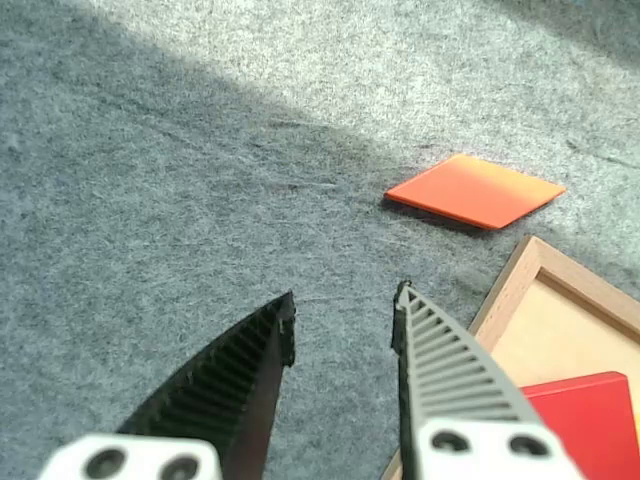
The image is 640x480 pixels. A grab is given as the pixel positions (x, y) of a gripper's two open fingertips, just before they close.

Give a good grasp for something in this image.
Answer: [[454, 249], [486, 139]]

